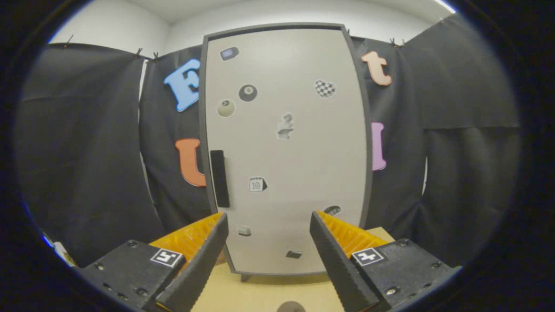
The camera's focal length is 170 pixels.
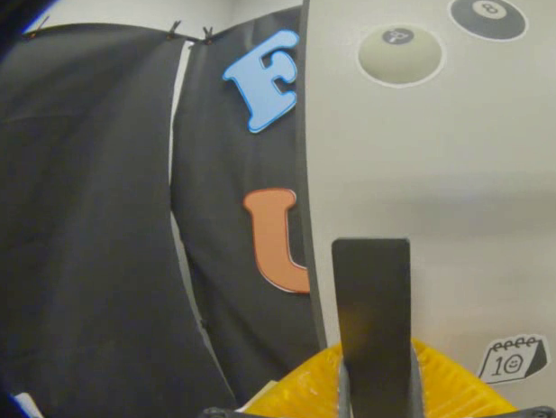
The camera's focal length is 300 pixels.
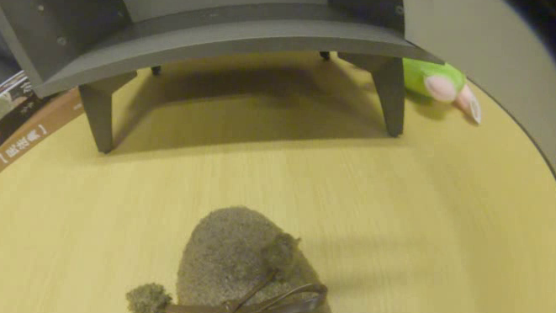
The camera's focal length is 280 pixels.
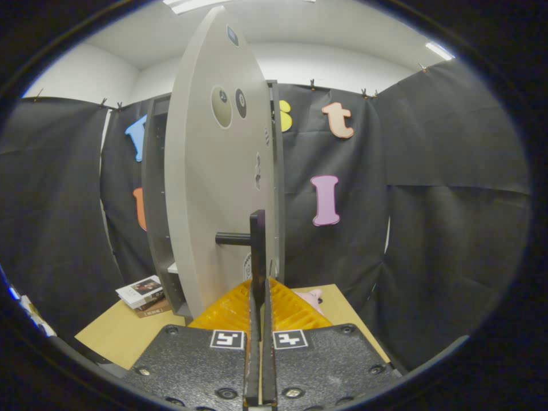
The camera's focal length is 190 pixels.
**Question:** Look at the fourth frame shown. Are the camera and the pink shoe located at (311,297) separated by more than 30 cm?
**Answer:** Yes

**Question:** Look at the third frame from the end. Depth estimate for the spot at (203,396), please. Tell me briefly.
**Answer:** I'd estimate 79.6 cm.

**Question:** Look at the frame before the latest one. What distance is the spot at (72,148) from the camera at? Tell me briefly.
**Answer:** Looks like 30.6 cm.

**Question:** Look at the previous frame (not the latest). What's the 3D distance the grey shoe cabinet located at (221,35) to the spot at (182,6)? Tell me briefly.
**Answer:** Roughly 27.9 cm.

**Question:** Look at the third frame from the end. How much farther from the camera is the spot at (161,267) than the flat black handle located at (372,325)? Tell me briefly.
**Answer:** The spot at (161,267) is 73.5 cm farther back.

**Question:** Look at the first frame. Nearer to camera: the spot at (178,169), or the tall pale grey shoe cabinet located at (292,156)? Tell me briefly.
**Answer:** The tall pale grey shoe cabinet located at (292,156) is the nearer one.

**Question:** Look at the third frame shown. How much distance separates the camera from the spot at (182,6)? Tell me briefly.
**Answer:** I'd say 40.2 cm.

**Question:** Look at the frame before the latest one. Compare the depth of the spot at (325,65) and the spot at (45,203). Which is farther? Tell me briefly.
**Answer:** Looks like the spot at (325,65).

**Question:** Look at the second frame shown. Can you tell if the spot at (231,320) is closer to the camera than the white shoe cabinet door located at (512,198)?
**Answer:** No

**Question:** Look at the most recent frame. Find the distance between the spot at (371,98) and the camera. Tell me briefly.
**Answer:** Estimated at 98.5 cm.

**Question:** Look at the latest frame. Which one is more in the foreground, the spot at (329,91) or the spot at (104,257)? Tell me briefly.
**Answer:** The spot at (104,257) is closer to the camera.

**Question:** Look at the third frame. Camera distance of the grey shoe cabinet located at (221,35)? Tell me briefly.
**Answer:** 22.0 cm or so.

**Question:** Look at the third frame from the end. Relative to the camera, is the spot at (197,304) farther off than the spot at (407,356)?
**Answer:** Yes

